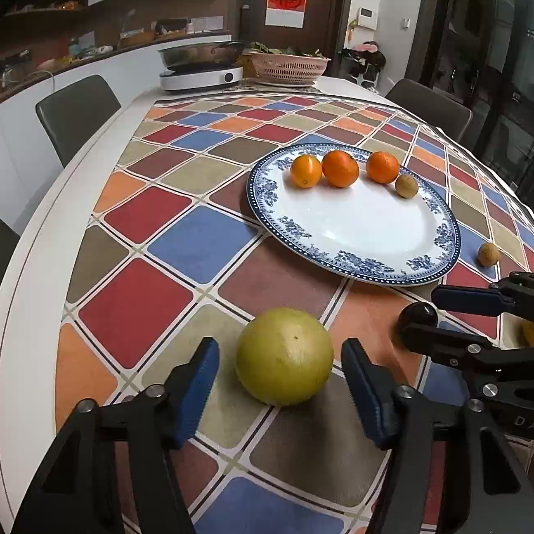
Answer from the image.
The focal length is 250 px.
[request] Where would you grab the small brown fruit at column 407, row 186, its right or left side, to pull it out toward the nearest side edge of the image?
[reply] right
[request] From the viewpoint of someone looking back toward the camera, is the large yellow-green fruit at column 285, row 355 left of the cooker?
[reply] yes
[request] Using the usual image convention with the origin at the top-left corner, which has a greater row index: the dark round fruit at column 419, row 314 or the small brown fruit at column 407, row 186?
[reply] the dark round fruit
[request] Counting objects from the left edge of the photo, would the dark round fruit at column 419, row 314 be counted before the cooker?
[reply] no
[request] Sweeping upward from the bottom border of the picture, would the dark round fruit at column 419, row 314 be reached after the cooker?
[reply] no
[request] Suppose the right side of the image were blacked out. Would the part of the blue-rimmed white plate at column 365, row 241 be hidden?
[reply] yes
